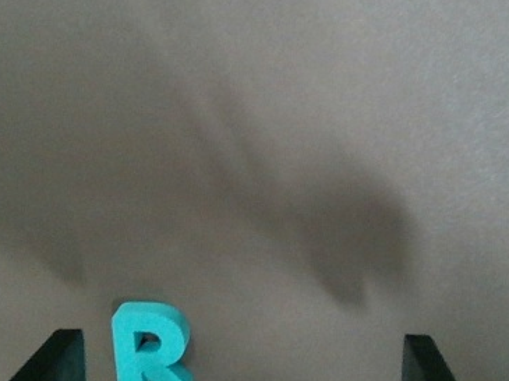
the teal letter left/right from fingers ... left by 1.4 in
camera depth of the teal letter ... 7.1 in
